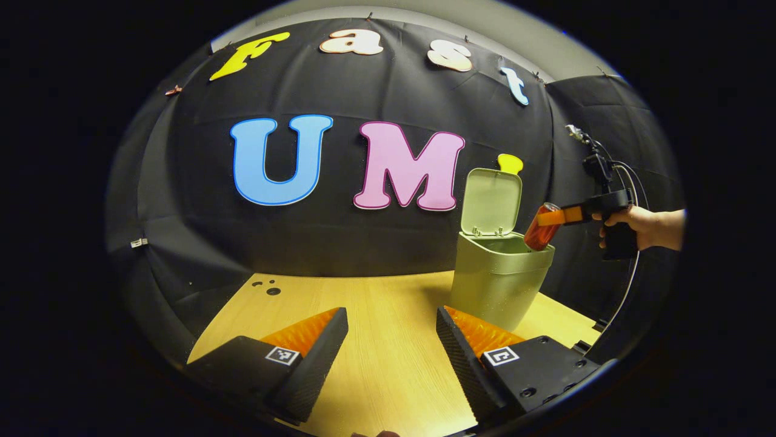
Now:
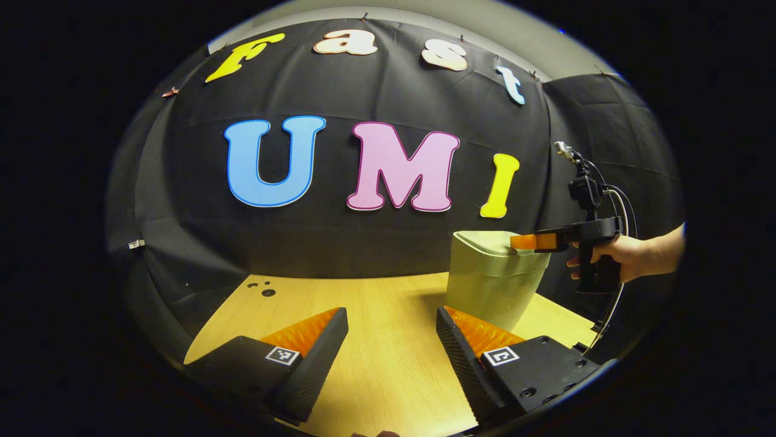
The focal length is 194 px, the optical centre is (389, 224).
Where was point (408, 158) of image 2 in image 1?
[415, 157]
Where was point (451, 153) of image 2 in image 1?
[457, 153]
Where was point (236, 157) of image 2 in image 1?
[243, 155]
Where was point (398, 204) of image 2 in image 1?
[403, 203]
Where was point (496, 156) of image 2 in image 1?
[500, 157]
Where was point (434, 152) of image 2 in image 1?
[440, 151]
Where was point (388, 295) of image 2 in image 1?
[394, 294]
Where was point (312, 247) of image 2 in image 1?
[318, 246]
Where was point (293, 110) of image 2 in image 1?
[300, 109]
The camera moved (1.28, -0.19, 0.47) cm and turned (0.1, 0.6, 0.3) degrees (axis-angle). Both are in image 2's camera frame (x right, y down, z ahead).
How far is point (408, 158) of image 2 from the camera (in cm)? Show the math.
In image 1: (415, 157)
Lens distortion: too large to triangulate
Depth ≈ 55.6 cm
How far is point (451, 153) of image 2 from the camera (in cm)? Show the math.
In image 1: (457, 153)
Lens distortion: too large to triangulate
Depth ≈ 58.0 cm
